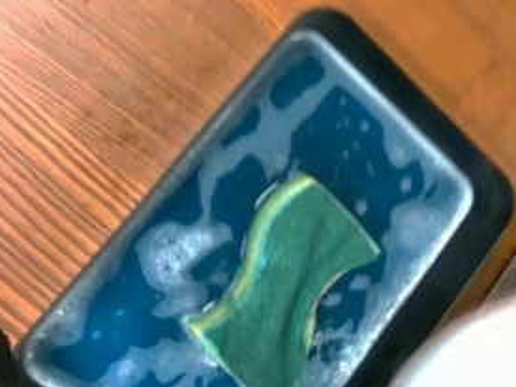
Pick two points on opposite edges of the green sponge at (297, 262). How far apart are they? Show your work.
Real size ≈ 12.3 cm
Edge pixels: (229, 372), (338, 199)
Size in pixels = sqrt((338 - 229)^2 + (372 - 199)^2) = 204 px
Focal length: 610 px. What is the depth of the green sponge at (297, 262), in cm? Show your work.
Depth = focal length * real size / size in pixels = 610 * 12.3 / 204 = 36.8 cm
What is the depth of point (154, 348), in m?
0.349
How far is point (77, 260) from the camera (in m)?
0.340
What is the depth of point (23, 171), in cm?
32.9
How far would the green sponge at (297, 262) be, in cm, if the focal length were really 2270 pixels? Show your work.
Depth = focal length * real size / size in pixels = 2270 * 12.3 / 204 = 136.9 cm
